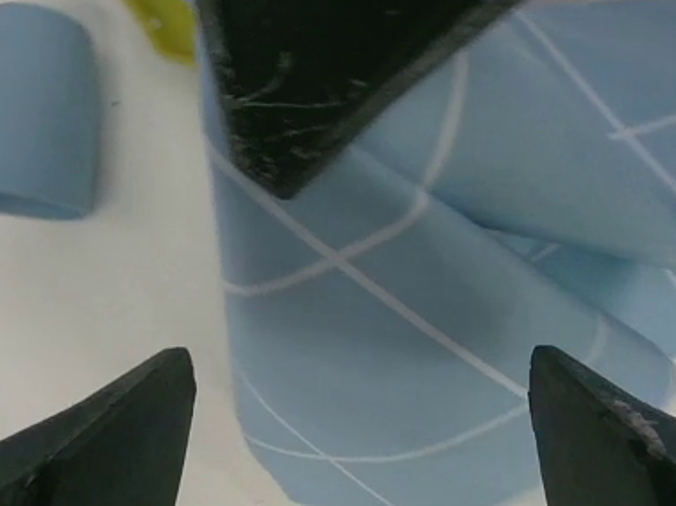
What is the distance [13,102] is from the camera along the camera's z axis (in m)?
0.365

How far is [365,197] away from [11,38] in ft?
1.002

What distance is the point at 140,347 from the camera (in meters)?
0.402

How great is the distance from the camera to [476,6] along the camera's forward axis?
0.088 metres

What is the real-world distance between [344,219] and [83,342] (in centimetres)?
30.8

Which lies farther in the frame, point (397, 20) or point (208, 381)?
point (208, 381)

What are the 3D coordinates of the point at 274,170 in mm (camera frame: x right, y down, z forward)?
(-10, -14, 118)

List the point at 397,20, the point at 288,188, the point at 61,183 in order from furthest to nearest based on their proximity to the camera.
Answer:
the point at 61,183
the point at 288,188
the point at 397,20

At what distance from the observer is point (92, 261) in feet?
1.359

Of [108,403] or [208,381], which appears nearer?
[108,403]

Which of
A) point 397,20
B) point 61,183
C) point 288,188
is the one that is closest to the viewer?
point 397,20

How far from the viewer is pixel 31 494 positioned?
7.9cm

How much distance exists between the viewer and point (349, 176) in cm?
14.7

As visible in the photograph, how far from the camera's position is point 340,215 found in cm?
14.9

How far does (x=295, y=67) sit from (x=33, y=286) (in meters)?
0.368

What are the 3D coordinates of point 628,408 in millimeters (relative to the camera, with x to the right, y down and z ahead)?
(44, 24, 103)

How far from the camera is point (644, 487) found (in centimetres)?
8.5

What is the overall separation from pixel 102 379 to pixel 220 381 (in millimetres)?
73

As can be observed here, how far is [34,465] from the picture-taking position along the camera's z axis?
0.087 metres

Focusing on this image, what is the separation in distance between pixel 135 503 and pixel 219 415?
28.3 centimetres

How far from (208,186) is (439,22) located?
1.050 feet

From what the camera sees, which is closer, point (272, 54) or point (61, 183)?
point (272, 54)

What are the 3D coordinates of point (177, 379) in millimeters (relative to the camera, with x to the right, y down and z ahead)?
(-31, 25, 138)
